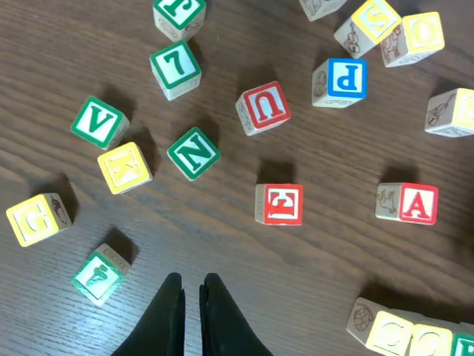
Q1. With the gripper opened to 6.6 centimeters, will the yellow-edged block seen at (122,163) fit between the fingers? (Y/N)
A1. Y

